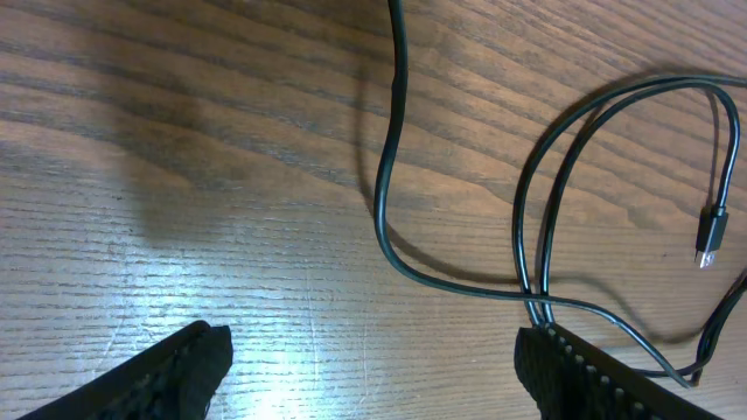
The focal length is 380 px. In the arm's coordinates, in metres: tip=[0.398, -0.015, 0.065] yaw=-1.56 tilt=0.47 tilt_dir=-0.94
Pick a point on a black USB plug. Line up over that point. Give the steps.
Black USB plug: pixel (714, 216)
Going straight down, the gripper lands at: (308, 258)
Offset right in the image ≈ 0.279 m
Offset up in the image ≈ 0.001 m
Image right, in the arm's axes = (cos(yaw), sin(yaw)) = (cos(-1.56), sin(-1.56)) = (0.011, -1.000)
Image up, in the arm's axes = (-sin(yaw), cos(yaw)) = (1.000, 0.011)
Move = offset right * image right + offset up * image up = 0.279 * (0.011, -1.000) + 0.001 * (1.000, 0.011) = (0.004, -0.279) m
Goal = tip + move = (0.398, -0.015) + (0.004, -0.279) = (0.402, -0.294) m
Distance to move = sqrt(0.004^2 + (-0.279)^2) = 0.279 m
Lined up before moving (within 0.02 m)? 0.279 >= 0.02, so no
